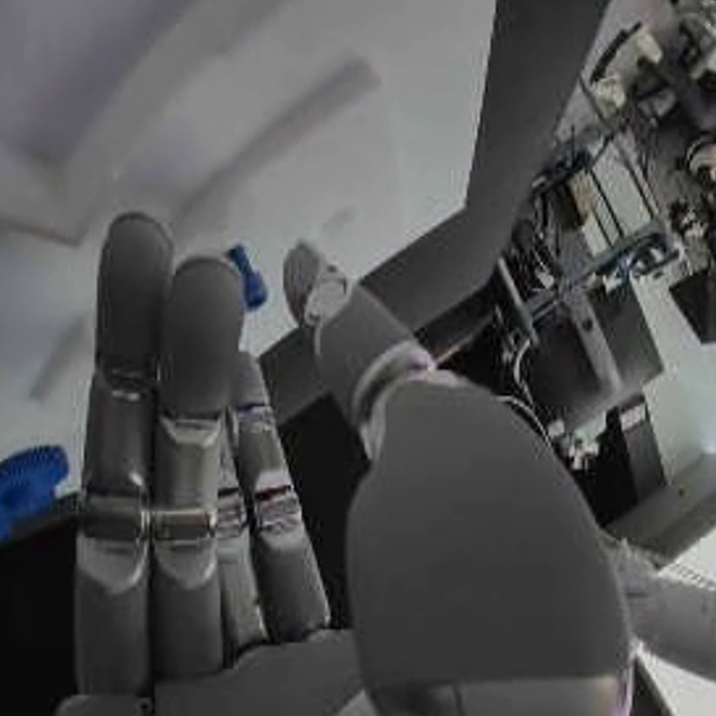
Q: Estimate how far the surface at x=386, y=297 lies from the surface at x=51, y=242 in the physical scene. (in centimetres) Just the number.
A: 30.0
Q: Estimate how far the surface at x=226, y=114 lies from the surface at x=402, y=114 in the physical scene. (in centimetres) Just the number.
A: 7.2
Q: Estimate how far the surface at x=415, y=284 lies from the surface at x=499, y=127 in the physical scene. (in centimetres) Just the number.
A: 20.3
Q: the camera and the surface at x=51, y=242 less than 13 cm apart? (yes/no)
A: Yes
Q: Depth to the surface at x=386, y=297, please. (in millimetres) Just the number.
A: 354
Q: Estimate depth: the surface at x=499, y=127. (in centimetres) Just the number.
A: 17.8
